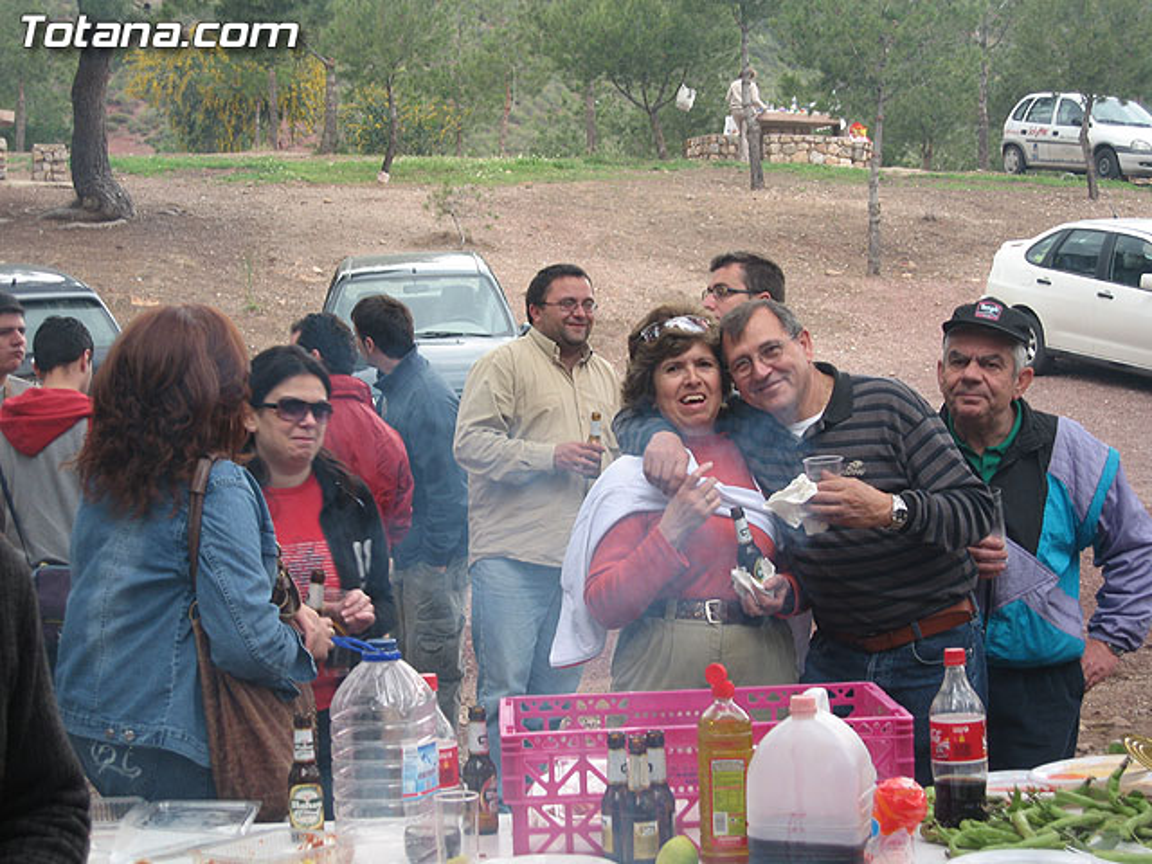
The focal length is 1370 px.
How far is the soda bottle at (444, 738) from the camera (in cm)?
318.0
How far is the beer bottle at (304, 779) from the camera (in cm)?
309.8
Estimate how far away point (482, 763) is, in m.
3.416
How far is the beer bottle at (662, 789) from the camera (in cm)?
294.1
